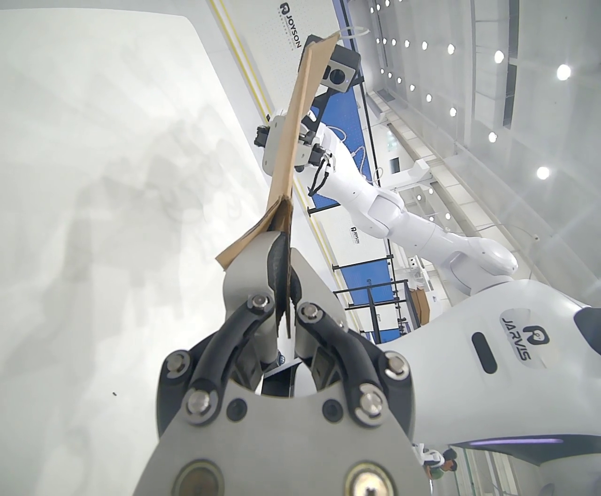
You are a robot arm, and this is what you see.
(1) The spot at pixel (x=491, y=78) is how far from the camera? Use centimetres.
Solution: 336.8 centimetres, roughly.
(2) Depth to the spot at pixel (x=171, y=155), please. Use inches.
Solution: About 13.1 inches from the camera.
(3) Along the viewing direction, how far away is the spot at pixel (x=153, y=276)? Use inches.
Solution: Looks like 10.4 inches.
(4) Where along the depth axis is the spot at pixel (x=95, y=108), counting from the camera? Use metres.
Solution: About 0.231 metres from the camera.
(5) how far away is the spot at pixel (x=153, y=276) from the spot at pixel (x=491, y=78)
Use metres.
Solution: That's roughly 5.523 metres.
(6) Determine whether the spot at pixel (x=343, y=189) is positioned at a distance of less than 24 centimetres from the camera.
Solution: Nope.
